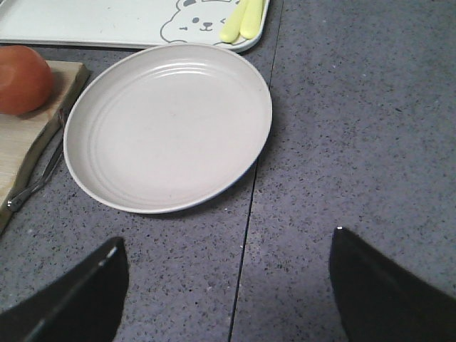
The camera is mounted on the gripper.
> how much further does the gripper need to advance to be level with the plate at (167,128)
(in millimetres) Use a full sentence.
The forward distance from the fingertips along the tool axis to the plate at (167,128) is 239 millimetres.
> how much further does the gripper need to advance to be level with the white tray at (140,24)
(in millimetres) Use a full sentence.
The forward distance from the fingertips along the tool axis to the white tray at (140,24) is 376 millimetres.
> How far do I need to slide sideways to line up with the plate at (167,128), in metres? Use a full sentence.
The left/right gap between the gripper fingers and the plate at (167,128) measures 0.060 metres to the left.
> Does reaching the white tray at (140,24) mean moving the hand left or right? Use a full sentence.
The white tray at (140,24) lies to the gripper's left.
